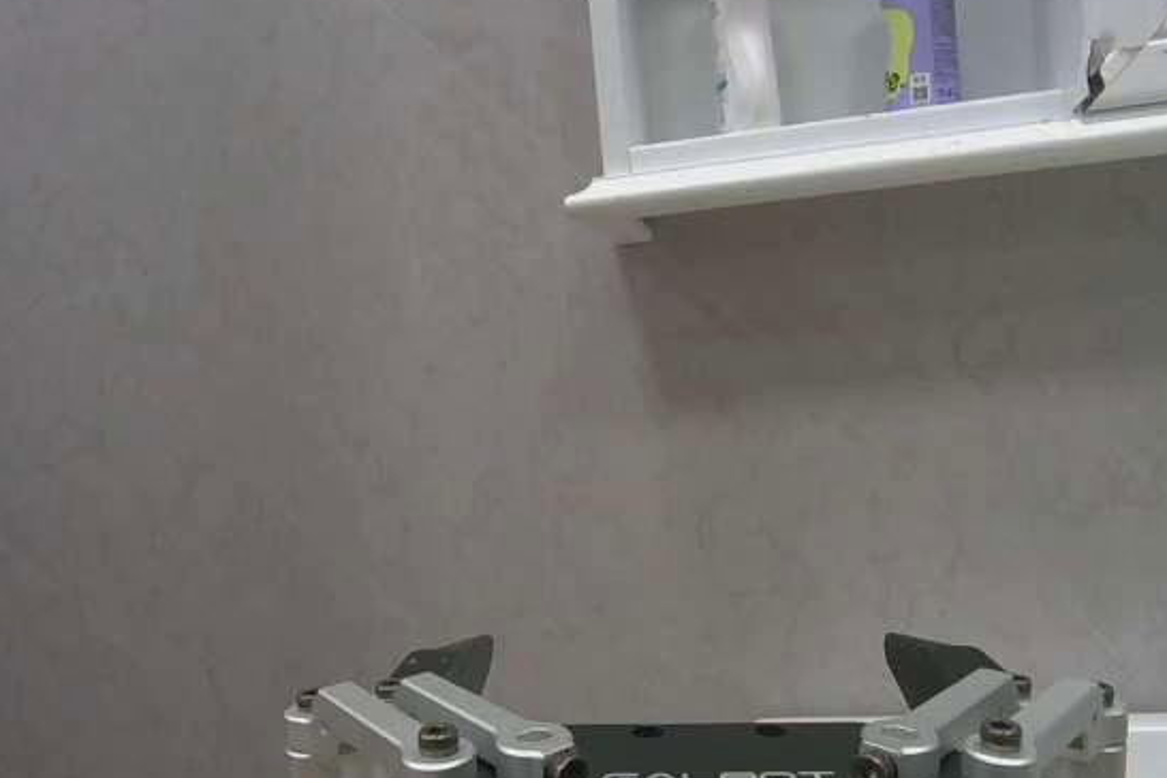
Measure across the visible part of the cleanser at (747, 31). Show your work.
Real span ≈ 3.6 cm
Edge pixels: (713, 34), (771, 29)
Apparent span = sqrt((771 - 713)^2 + (34 - 29)^2) = 58 px
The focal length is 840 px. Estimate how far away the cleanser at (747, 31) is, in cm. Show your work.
Distance from the camera = focal length * real span / apparent span = 840 * 3.6 / 58 = 52.1 cm
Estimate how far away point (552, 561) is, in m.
0.661
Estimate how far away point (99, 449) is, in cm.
72.9
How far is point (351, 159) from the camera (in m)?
0.658
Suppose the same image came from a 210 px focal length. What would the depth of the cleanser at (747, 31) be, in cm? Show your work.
Distance from the camera = focal length * real span / apparent span = 210 * 3.6 / 58 = 13.0 cm
